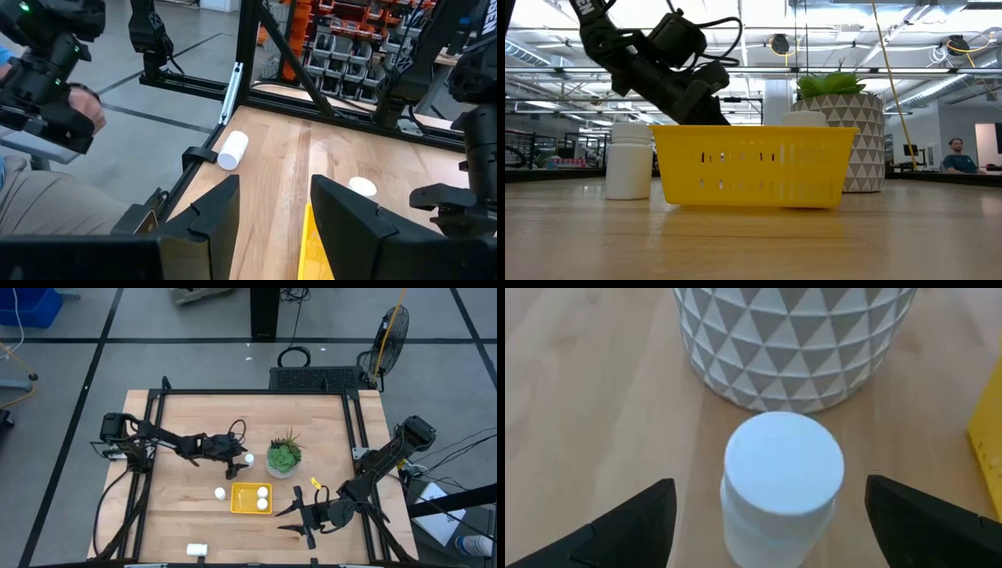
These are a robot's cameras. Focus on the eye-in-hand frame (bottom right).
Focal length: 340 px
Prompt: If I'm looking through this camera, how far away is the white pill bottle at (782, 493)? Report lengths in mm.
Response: about 96 mm

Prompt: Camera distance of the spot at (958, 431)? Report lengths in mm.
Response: about 201 mm

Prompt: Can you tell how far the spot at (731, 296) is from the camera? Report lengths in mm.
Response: about 142 mm

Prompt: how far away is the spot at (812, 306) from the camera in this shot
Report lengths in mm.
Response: about 138 mm

